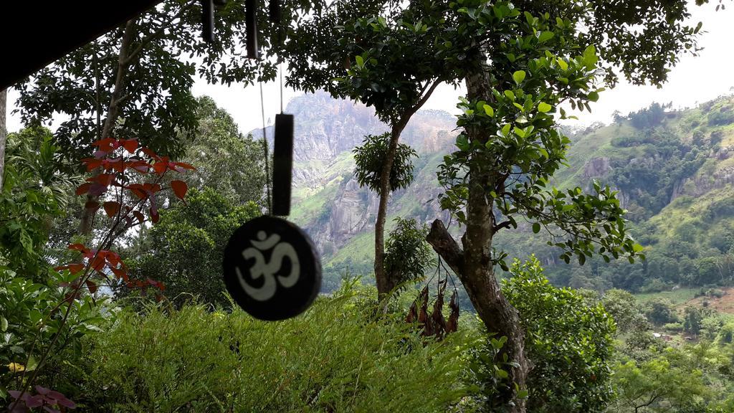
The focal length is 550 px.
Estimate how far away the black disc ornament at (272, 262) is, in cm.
104.4
